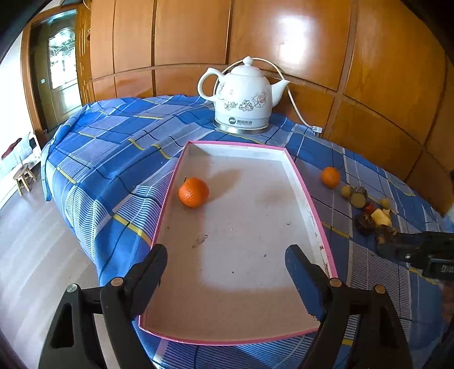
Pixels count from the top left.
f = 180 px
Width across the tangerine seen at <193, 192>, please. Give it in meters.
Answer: That'd be about 0.035m.
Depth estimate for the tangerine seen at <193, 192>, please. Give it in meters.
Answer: Maybe 0.209m.
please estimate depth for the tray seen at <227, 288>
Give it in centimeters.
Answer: The depth is 16.1cm.
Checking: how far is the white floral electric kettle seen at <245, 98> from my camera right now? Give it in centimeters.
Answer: 35.0cm from the camera.
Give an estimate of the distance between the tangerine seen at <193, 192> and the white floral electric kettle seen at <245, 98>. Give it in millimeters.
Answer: Somewhere around 276mm.
